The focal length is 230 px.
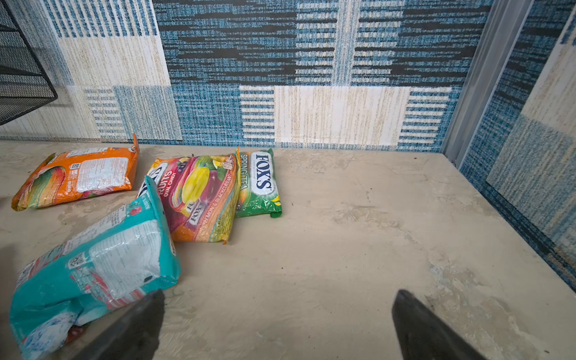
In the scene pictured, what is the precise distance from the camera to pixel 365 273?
25.0 cm

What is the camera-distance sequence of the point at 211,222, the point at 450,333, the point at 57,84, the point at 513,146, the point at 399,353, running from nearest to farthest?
the point at 450,333 → the point at 399,353 → the point at 211,222 → the point at 513,146 → the point at 57,84

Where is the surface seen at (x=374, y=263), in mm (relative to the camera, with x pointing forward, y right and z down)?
(259, 93, 84)

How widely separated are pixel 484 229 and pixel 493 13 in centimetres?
31.2

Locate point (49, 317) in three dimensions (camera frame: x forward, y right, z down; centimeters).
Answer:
(17.4, -18.4, 9.9)

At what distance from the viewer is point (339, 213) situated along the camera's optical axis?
1.055ft

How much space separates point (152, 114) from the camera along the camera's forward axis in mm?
493

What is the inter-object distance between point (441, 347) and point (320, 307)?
0.533 ft

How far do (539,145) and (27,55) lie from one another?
0.85m

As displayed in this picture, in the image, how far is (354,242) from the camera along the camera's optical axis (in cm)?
28.2

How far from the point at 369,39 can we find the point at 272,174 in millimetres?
279

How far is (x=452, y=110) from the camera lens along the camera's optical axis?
0.45 meters

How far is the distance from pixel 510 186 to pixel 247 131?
454 mm

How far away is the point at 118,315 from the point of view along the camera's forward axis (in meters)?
0.21

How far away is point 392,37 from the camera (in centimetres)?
39.8

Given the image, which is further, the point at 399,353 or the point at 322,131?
the point at 322,131

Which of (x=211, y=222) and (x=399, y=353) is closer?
(x=399, y=353)

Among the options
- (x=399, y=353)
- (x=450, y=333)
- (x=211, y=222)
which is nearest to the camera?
(x=450, y=333)

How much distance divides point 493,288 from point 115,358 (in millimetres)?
308

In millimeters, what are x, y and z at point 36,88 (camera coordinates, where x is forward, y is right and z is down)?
(444, -508, -174)

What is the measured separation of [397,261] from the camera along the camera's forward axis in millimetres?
262

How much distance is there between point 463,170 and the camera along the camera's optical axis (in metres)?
0.46

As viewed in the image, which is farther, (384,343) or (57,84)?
(57,84)
